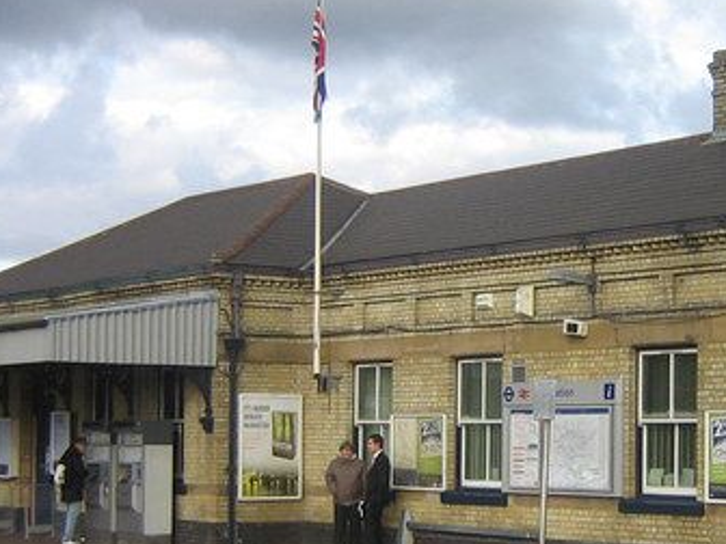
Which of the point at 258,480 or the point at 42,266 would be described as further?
the point at 42,266

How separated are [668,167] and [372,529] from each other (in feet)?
23.5

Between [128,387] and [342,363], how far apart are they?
14.1ft

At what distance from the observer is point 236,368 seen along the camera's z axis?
86.4ft

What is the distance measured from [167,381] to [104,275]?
353cm

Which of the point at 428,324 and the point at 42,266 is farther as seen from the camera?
the point at 42,266

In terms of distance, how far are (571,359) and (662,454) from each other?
1.99 metres

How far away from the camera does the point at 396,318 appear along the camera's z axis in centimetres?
2543

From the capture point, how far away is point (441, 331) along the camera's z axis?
2459 centimetres

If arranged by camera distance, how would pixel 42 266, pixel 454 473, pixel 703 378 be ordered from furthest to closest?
1. pixel 42 266
2. pixel 454 473
3. pixel 703 378

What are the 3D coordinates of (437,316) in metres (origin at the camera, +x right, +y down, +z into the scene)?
(1.16, 0.69, 24.69)

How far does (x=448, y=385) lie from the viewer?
24.5m

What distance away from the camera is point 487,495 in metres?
23.6

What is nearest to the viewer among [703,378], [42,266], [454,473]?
[703,378]

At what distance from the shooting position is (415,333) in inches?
986

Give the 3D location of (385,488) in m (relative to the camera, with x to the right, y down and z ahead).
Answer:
(0.35, 3.35, 24.36)

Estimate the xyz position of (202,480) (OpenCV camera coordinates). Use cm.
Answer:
(-267, 345, 2619)

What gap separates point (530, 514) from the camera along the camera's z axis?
22.8 metres

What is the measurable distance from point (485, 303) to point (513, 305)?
484 millimetres

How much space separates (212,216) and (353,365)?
6312mm

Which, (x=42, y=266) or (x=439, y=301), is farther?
(x=42, y=266)

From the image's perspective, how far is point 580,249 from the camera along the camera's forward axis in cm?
2233

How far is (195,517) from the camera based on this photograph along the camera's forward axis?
1033 inches
